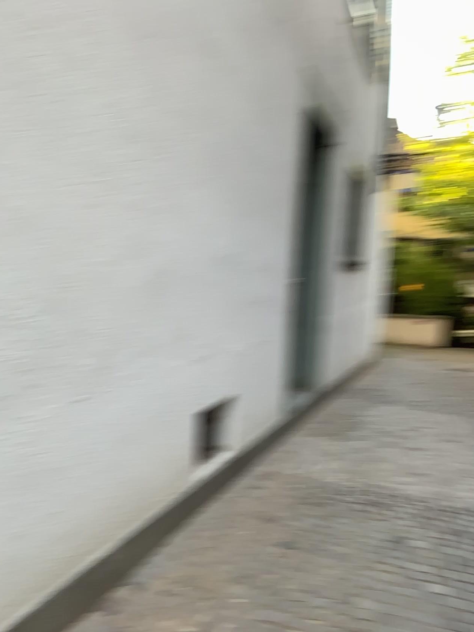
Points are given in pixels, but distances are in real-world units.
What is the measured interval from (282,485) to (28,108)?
2.80 m

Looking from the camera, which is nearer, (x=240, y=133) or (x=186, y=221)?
(x=186, y=221)

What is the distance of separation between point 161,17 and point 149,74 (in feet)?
0.79

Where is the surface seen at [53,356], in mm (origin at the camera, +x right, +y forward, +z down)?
(-622, 2045, 137)

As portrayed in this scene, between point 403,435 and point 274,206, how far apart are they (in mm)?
2368

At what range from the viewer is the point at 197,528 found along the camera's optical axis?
124 inches

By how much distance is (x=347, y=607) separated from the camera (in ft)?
8.14

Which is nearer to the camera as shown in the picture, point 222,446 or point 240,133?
point 240,133

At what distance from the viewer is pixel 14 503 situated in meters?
2.01

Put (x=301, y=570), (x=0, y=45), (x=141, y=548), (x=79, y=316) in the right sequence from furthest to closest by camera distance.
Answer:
(x=301, y=570) → (x=141, y=548) → (x=79, y=316) → (x=0, y=45)

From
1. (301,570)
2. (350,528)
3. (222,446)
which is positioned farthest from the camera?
(350,528)

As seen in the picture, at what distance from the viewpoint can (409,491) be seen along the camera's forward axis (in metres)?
3.97

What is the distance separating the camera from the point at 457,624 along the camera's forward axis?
2450 mm

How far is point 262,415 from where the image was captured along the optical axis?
379 cm

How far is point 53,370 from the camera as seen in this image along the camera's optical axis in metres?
2.05

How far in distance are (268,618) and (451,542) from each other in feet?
4.67

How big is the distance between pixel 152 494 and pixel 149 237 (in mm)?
1012

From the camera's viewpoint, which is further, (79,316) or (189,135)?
(189,135)

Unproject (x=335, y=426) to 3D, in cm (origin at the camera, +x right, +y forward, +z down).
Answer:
(80, 484, 89)

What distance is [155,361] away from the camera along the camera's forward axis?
7.55ft

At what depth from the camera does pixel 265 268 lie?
3363mm

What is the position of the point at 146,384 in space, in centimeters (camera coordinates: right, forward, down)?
(-34, 227, 26)

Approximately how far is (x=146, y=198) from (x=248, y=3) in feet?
4.10
